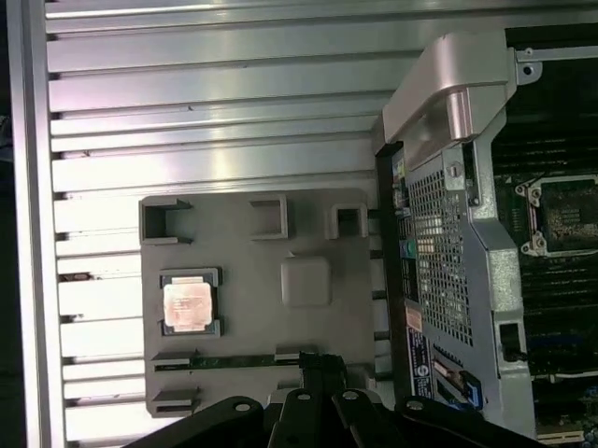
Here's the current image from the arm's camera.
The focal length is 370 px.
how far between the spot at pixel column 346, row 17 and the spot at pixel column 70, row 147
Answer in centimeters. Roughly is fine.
30

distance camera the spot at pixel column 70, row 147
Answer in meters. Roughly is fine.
0.36

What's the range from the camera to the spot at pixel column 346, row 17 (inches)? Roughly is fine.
15

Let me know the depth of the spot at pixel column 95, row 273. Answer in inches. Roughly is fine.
14

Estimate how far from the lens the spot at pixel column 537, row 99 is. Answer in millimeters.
291

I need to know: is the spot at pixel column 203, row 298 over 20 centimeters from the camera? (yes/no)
yes

